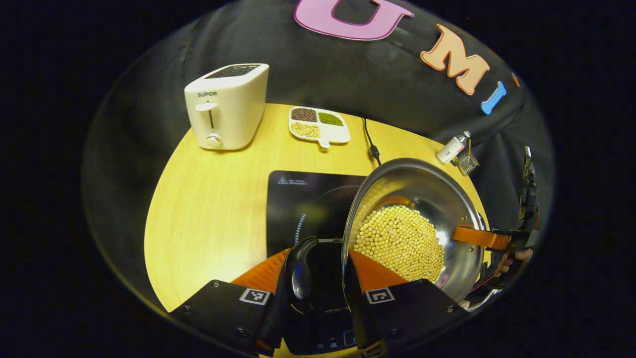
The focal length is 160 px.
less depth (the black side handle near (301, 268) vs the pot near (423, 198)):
the black side handle
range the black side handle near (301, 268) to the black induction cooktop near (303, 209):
4.3 inches
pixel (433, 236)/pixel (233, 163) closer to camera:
pixel (433, 236)
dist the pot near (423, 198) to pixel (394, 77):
16.2 inches
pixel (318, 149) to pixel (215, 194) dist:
8.8 inches
